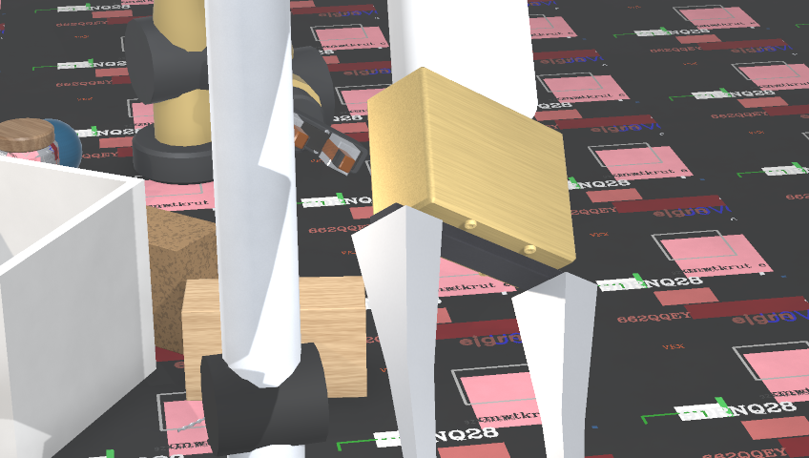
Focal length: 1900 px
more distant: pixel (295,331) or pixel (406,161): pixel (295,331)
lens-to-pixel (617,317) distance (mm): 1664
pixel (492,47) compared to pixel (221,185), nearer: pixel (492,47)
